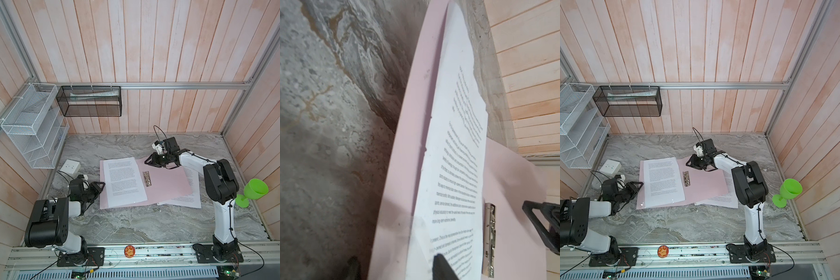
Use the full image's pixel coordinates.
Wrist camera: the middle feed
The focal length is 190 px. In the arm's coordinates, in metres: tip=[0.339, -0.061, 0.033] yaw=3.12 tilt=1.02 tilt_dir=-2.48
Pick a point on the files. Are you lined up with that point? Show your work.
Files: pixel (453, 173)
Spot straight below the gripper: (387, 264)
Error right in the image ≈ 0.084 m
Error up in the image ≈ 0.045 m
Image right, in the arm's axes = (cos(yaw), sin(yaw)) = (cos(3.12), sin(3.12)) = (-1.000, 0.022)
Image up, in the arm's axes = (-sin(yaw), cos(yaw)) = (-0.022, -1.000)
Move = error right × image right + error up × image up = 0.084 × (-1.000, 0.022) + 0.045 × (-0.022, -1.000) = (-0.085, -0.043) m
Goal = tip + move = (0.339, -0.061) + (-0.085, -0.043) = (0.254, -0.104) m
Length of the move = √((-0.085)² + (-0.043)²) = 0.095 m
Lined up (within 0.02 m)? 0.095 ≥ 0.02, so no
